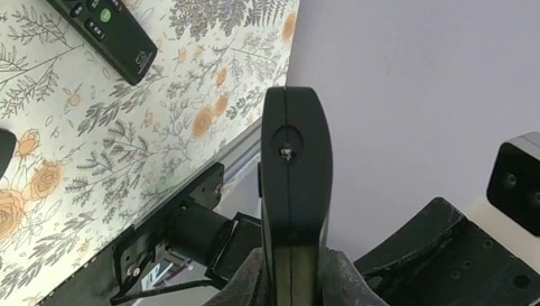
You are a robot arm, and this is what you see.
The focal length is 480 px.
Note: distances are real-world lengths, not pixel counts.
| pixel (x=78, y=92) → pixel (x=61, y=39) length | 1.8 inches |
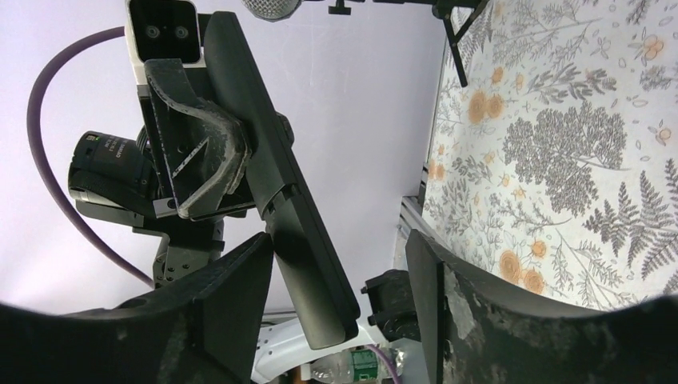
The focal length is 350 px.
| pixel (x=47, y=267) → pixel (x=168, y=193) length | 27.8 inches |
